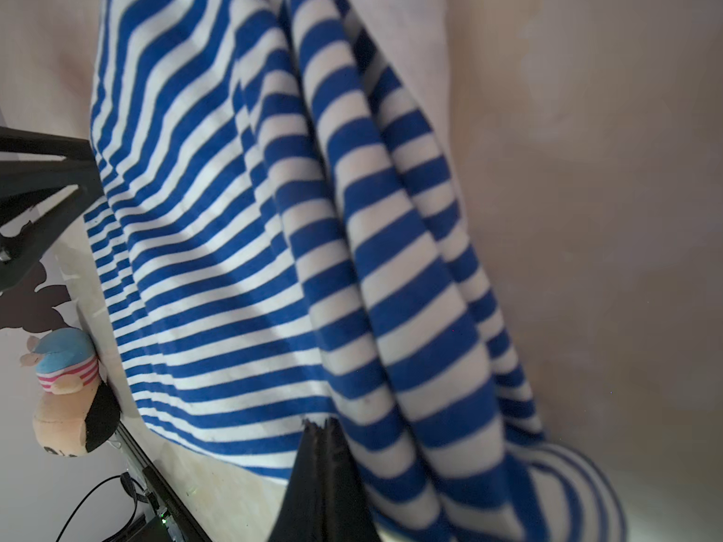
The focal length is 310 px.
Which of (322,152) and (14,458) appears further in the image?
(14,458)

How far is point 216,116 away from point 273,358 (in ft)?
0.26

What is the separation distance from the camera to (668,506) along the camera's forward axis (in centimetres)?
7.2

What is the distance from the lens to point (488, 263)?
75 mm

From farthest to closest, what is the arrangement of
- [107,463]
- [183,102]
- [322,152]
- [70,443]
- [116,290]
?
[107,463], [70,443], [116,290], [183,102], [322,152]

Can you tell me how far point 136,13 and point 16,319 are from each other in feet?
2.05

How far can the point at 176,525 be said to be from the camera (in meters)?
0.37

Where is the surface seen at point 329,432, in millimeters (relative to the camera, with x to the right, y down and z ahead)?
(-9, 41, 86)

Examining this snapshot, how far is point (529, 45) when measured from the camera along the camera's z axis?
58 millimetres

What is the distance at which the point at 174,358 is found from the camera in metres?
0.13

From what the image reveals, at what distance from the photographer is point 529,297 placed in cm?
7.3

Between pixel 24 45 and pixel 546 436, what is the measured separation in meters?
0.42

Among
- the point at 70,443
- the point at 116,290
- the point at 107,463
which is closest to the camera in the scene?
the point at 116,290

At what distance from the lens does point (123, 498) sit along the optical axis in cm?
60.4

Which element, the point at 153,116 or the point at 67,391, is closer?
the point at 153,116

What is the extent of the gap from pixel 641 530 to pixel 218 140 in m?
0.14

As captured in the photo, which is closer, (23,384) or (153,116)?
(153,116)

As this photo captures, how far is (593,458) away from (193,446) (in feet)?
0.49

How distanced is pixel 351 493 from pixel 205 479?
0.945 feet

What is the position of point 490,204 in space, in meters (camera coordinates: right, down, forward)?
(0.027, -0.014, 0.071)

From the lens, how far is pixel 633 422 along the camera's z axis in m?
0.07

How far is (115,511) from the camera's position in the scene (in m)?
0.60

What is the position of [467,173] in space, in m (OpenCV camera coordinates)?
(0.022, -0.020, 0.071)
